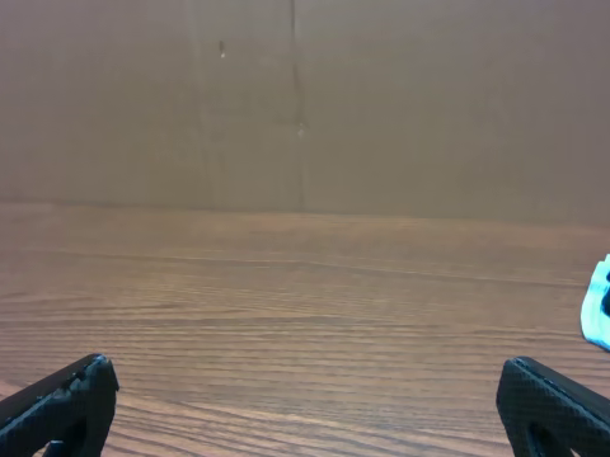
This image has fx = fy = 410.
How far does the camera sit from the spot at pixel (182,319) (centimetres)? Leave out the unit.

41.6

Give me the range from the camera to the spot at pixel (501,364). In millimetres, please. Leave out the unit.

344

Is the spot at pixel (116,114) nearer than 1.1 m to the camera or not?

Yep.

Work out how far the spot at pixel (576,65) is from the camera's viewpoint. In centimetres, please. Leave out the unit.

50.1

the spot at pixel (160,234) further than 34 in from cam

Nope.

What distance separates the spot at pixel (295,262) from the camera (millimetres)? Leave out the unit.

512

